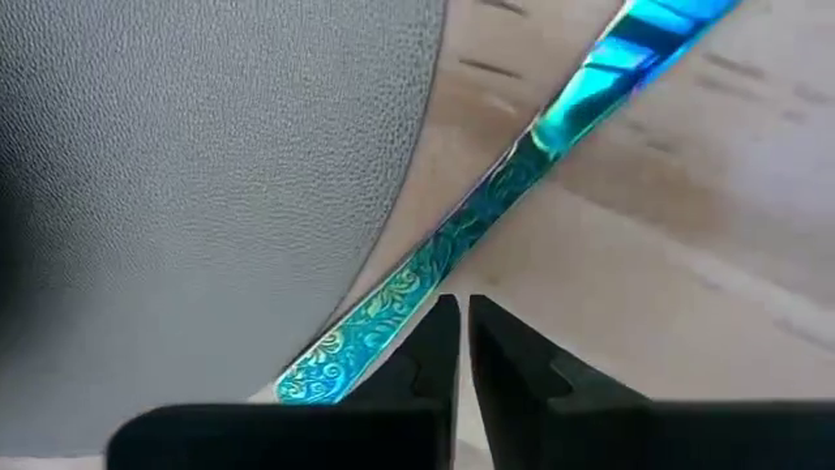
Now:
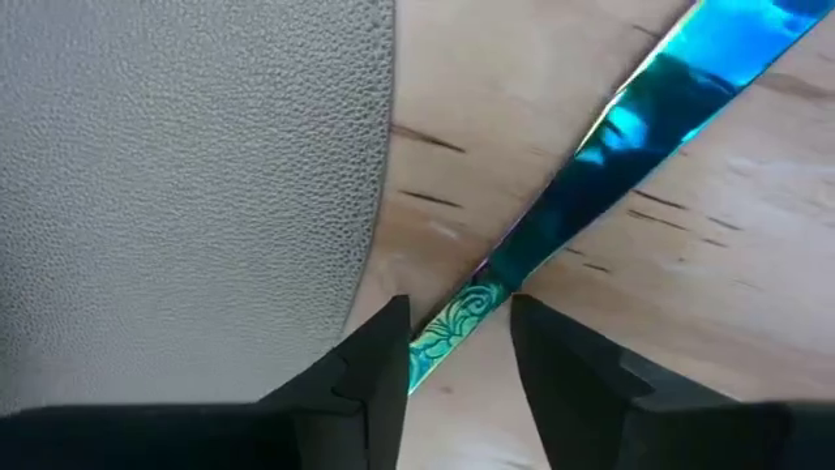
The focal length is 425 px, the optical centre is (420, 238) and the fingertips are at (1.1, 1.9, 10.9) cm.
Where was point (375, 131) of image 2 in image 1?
out of view
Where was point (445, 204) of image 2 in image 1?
[501, 73]
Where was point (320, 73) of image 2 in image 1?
out of view
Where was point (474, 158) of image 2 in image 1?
[534, 22]
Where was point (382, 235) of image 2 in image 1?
[437, 112]
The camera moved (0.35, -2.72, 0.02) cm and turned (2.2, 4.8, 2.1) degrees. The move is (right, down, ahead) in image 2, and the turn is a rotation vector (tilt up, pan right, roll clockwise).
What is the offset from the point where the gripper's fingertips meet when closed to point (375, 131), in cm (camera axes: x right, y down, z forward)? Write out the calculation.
Match in image 1: out of view, so can't triangulate
Estimated depth ~ 9.7 cm
Right of the camera = (x - centre x) * depth / focal length = (375 - 420) * 9.7 / 425 = -1.0 cm
Down from the camera = (y - centre y) * depth / focal length = (131 - 238) * 9.7 / 425 = -2.4 cm
Offset = (right, down, depth) - fingertips = (-1.0, -2.4, 9.7) - (1.1, 1.9, 10.9) = (-2.1, -4.3, -1.2) cm
Between the fingers? no
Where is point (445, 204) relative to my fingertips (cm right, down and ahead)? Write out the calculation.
Match in image 1: (501, 73)
Lens distortion: small
With the camera's turn undone = (501, 73) rotated by (-2.2, -4.8, -2.1) degrees = (458, 91)
Disparity in y = 91 - 204 = -113 px
Pixels from centre = 91 - 238 = -147 px
Depth = (focal length * move down - pixels from centre * move ahead) / disparity = (425 * (-2.72) - (-147) * 0.02) / (-113) = (-1156 - (-2.94)) / (-113) = -1153.06 / (-113) = 10.2 cm
Right of the camera = (x - centre x) * depth / focal length = (445 - 420) * 10.2 / 425 = 0.6 cm
Down from the camera = (y - centre y) * depth / focal length = (204 - 238) * 10.2 / 425 = -0.8 cm
Offset = (right, down, depth) - fingertips = (0.6, -0.8, 10.2) - (1.1, 1.9, 10.9) = (-0.5, -2.7, -0.7) cm
Between the fingers? no
